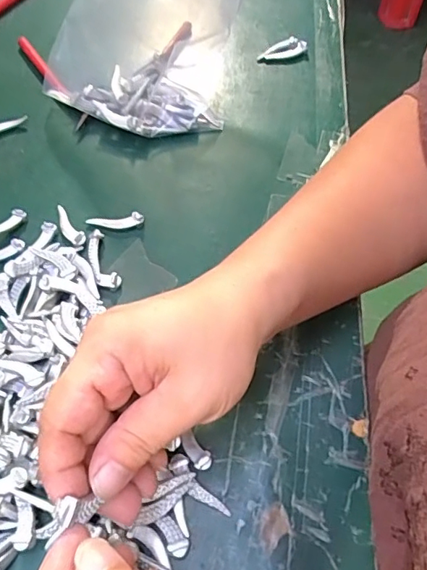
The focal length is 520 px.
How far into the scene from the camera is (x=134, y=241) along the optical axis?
34.5 centimetres

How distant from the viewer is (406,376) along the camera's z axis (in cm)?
22.3

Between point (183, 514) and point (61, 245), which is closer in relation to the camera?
point (183, 514)

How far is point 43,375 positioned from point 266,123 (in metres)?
0.252

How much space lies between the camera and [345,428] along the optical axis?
0.921ft

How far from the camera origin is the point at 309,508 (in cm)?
26.1

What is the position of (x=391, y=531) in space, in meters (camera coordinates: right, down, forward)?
(0.081, 0.112, 0.240)

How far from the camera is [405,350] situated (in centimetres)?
23.6

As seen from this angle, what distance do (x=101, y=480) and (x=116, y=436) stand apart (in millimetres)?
17

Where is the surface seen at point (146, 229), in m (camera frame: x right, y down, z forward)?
(-0.046, -0.038, 0.351)

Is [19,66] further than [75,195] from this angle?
Yes

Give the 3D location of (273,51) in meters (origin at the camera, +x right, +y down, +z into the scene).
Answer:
(0.051, -0.199, 0.438)

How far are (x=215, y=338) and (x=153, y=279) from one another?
0.129m

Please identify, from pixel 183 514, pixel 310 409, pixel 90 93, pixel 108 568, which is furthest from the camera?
pixel 90 93

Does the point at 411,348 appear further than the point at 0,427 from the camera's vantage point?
No

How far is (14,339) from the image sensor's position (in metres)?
0.302

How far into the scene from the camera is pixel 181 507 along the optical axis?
25.9 centimetres

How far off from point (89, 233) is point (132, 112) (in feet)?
0.357

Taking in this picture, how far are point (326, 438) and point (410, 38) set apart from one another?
71.67 inches

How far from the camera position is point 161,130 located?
1.269 ft

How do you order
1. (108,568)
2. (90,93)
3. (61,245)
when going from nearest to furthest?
(108,568), (61,245), (90,93)

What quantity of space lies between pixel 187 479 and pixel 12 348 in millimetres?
127

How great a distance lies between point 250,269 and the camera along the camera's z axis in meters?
0.240
